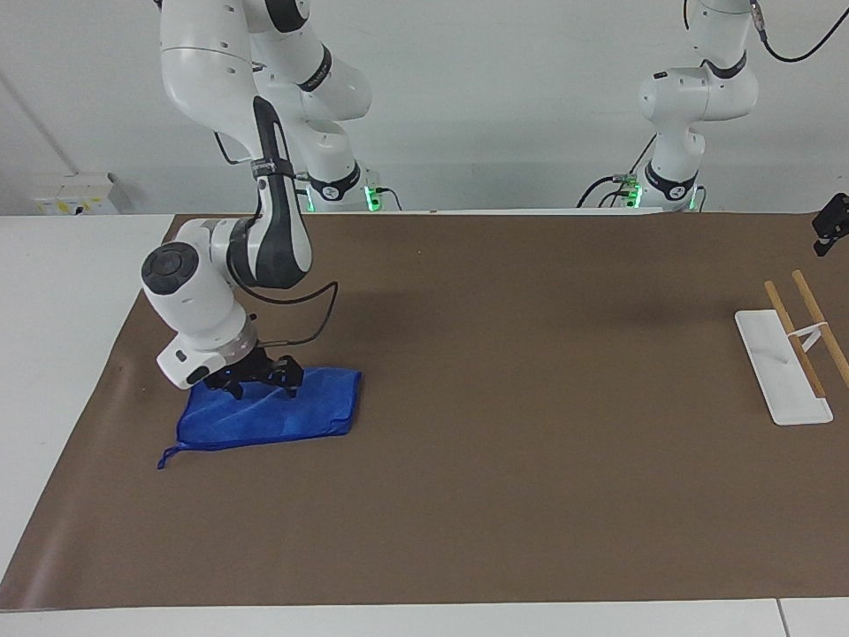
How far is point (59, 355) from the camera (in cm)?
100.5
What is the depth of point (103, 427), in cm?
92.3
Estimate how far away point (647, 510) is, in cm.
86.2
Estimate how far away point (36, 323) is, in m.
1.044
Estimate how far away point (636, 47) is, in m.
1.575
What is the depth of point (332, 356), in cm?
101.8
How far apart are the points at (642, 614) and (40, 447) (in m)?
1.000
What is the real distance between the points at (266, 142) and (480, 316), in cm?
50.1
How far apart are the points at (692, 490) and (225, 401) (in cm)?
80.6
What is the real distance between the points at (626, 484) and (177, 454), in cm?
74.3
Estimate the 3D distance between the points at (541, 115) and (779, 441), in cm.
124.7
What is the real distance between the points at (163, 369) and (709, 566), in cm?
83.7
